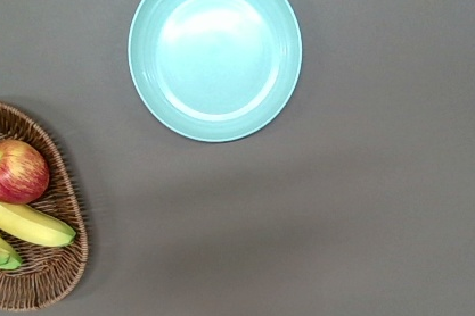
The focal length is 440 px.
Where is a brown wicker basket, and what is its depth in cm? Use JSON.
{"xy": [29, 283], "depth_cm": 58.9}
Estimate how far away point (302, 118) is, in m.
0.546
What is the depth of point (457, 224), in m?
0.591
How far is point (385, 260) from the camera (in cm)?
60.5
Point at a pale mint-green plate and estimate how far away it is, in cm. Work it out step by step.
Pixel: (215, 50)
Edges: (129, 37), (301, 64)
Size in the image = √((301 − 129)² + (64 − 37)²) = 174 px
Actual size ≈ 19.8 cm
Depth = focal length × actual size / size in the image = 440 × 19.8 / 174 = 50.1 cm
